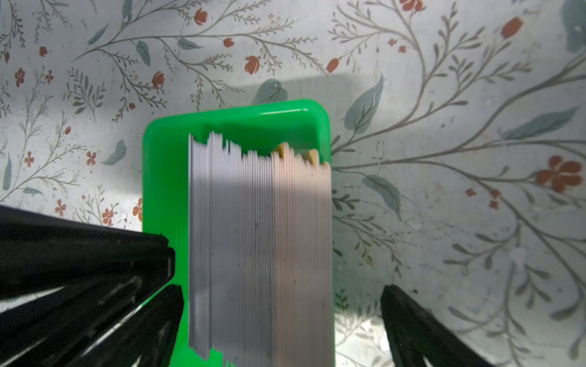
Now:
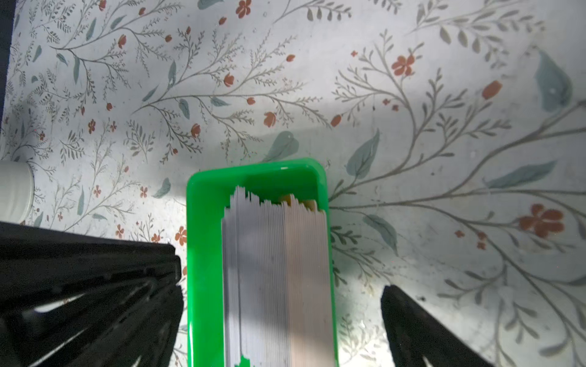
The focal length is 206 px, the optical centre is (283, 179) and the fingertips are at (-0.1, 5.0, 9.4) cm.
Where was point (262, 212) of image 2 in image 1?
[245, 166]
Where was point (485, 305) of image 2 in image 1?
[496, 269]
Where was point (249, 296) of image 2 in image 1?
[223, 274]
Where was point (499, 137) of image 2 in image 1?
[518, 82]
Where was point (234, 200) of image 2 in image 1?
[207, 151]
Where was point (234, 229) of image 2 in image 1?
[206, 187]
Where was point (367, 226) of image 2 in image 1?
[367, 188]
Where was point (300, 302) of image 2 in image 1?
[291, 281]
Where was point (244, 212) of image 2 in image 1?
[220, 166]
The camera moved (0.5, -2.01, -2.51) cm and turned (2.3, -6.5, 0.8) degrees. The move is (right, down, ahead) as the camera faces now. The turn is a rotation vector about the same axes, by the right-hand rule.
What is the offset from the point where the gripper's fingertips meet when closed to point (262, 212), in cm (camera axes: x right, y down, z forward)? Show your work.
Match in image 1: (245, 166)
Lens distortion: small
Without the rotation = (245, 166) rotated by (-2.3, 6.5, -0.8) degrees = (269, 175)
Shift in y = 175 − 212 = -37 px
Pixels from centre = 175 − 179 = -4 px
Depth = (focal length × move down − pixels from centre × move ahead) / shift = (206 × (-2.01) − (-4) × (-2.51)) / (-37) = (-414.06 − 10.04) / (-37) = -424.1 / (-37) = 11.5 cm
Right of the camera = (x − centre x) × depth / focal length = (262 − 283) × 11.5 / 206 = -1.2 cm
Down from the camera = (y − centre y) × depth / focal length = (212 − 179) × 11.5 / 206 = 1.8 cm
From the fingertips = (right, down, depth) − fingertips = (-1.2, 1.8, 11.5) − (-0.1, 5.0, 9.4) = (-1.1, -3.2, 2.1) cm
Is that point where the fingertips would close? no
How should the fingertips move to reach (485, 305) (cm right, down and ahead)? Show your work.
Match in image 1: (496, 269)
Lens distortion: small
Without the rotation = (496, 269) rotated by (-2.3, 6.5, -0.8) degrees = (558, 289)
Shift in x = 558 − 485 = 73 px
Pixels from centre = 558 − 283 = 275 px
Depth = (focal length × move right − pixels from centre × move ahead) / shift = (206 × 0.5 − 275 × (-2.51)) / 73 = (103 − (-690.25)) / 73 = 793.25 / 73 = 10.9 cm
Right of the camera ≈ 10.8 cm
Down from the camera ≈ 6.3 cm
From the fingertips = (right, down, depth) − fingertips = (10.8, 6.3, 10.9) − (-0.1, 5.0, 9.4) = (10.9, 1.3, 1.5) cm
Is that point where the fingertips would close? no
